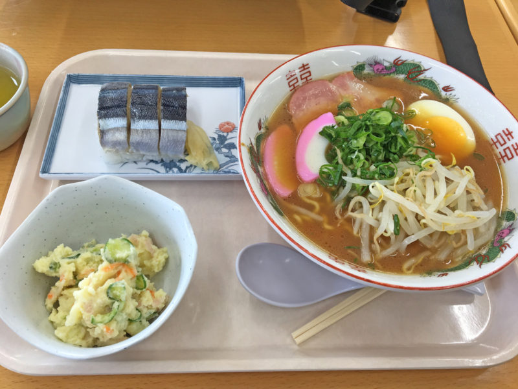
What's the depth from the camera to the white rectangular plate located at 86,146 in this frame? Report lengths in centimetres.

35.4 centimetres

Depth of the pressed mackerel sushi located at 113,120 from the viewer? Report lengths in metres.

0.348 metres

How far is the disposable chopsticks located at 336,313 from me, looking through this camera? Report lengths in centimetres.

29.5 centimetres

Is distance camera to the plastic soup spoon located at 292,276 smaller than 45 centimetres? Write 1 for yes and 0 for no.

1

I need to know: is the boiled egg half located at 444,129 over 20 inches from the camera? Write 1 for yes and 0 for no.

0

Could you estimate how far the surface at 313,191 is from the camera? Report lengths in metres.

0.317 metres

